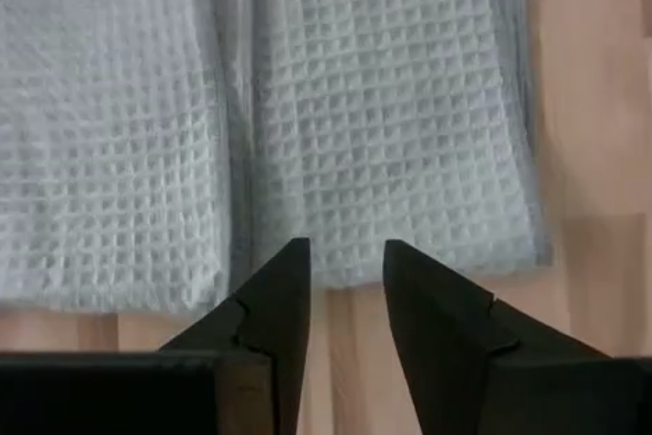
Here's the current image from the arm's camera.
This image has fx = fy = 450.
remaining fingertip advance to the towel at (228, 116), in mm?
Answer:
Approximately 85 mm.
distance left right from fingers to the towel at (228, 116), in mm?
Answer:
42 mm left, approximately.
